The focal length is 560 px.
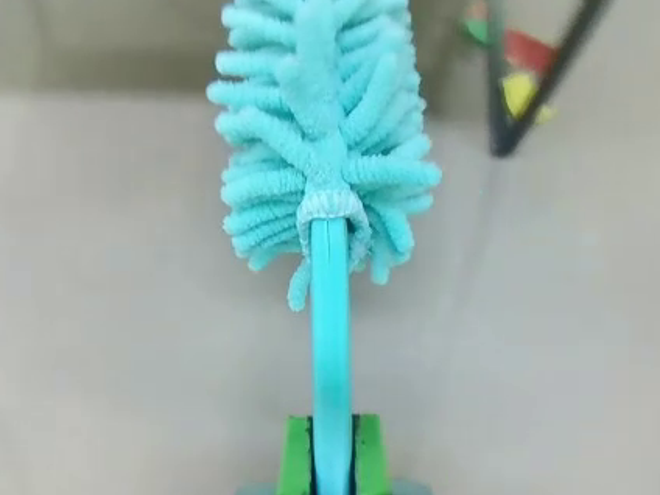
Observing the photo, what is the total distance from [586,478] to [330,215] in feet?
0.84

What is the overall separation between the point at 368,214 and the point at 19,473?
0.893ft

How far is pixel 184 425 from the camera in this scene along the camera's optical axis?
0.29 m

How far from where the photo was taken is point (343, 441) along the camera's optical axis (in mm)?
121

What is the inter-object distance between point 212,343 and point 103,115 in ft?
0.53

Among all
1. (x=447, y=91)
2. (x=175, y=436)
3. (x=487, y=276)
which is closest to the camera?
(x=175, y=436)

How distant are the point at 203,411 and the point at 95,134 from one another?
18.2 cm

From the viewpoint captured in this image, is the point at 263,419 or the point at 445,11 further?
the point at 445,11

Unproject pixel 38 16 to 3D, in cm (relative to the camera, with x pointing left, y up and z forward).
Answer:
(21.1, 17.4, 35.1)

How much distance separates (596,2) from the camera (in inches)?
7.22

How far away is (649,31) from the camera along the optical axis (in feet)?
1.17

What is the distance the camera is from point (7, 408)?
28.7cm

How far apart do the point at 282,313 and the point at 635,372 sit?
0.697 ft

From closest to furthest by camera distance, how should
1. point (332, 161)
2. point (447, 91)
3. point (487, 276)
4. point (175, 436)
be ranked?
point (332, 161), point (175, 436), point (487, 276), point (447, 91)

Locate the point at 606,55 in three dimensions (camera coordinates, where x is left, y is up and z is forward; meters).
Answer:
(-0.194, 0.137, 0.347)

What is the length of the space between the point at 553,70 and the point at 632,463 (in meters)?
0.23

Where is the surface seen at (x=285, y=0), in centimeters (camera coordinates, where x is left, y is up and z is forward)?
(1.1, 6.6, 14.0)

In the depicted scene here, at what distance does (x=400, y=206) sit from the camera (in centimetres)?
14.6

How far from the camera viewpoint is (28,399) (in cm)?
28.9

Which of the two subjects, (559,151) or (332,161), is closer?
(332,161)

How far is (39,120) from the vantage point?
0.33 metres

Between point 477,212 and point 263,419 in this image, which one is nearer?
point 263,419

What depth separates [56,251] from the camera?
0.31m
